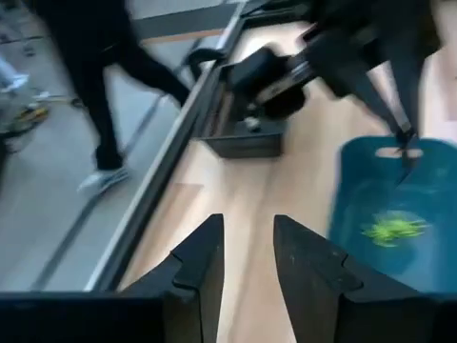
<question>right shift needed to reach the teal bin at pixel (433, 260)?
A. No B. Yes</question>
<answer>B</answer>
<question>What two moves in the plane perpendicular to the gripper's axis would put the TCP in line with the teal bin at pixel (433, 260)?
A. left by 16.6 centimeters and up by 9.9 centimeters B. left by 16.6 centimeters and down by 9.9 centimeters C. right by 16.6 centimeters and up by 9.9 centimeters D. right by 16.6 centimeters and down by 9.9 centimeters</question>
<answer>D</answer>
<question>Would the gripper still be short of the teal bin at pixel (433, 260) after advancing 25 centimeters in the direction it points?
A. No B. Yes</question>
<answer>A</answer>
